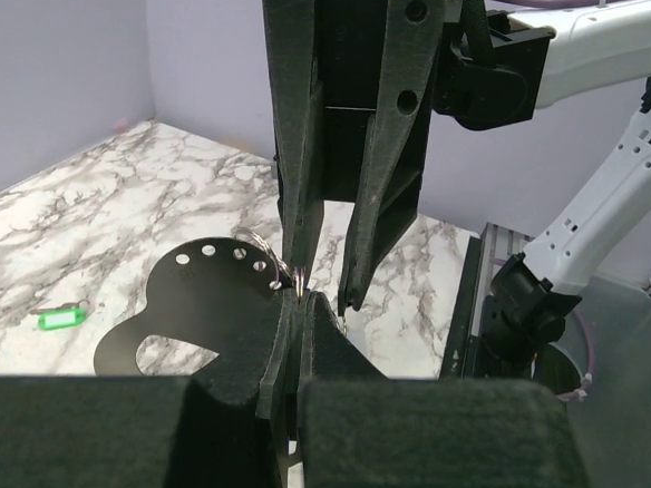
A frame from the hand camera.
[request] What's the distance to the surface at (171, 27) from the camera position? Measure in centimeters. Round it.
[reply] The surface at (171, 27) sits about 84cm away.
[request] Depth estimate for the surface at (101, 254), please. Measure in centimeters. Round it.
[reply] I'd estimate 61cm.
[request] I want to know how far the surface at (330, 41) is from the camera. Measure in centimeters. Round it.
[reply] That's 19cm.
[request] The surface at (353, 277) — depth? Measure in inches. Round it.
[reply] About 6in.
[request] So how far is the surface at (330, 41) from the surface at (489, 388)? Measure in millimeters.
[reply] It's about 183mm.
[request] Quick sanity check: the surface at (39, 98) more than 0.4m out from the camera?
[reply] Yes
